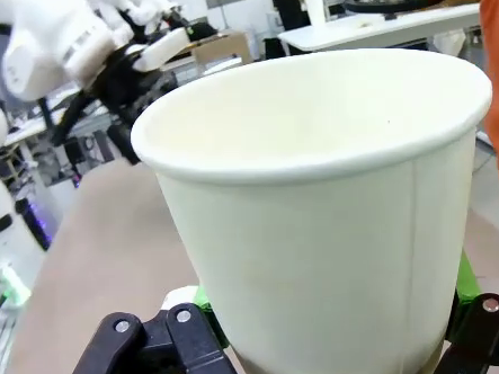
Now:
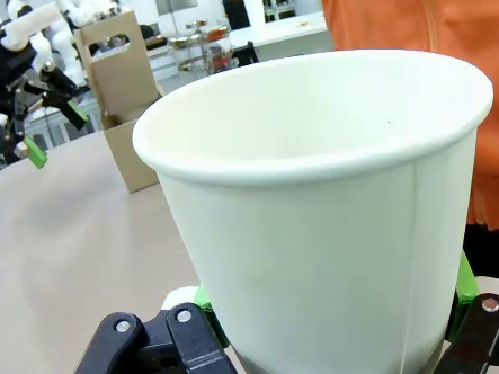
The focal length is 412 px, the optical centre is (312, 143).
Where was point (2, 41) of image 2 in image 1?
[130, 64]
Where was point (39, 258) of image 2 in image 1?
[167, 258]
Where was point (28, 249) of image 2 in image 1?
[151, 249]
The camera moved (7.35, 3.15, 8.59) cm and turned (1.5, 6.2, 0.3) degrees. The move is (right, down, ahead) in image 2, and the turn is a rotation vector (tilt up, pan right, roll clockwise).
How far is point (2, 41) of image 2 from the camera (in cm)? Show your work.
Match in image 1: (130, 64)
Lens distortion: too large to triangulate
Depth ≈ 35.8 cm
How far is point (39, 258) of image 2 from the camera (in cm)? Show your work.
Match in image 1: (167, 258)
Lens distortion: too large to triangulate
Depth ≈ 38.9 cm
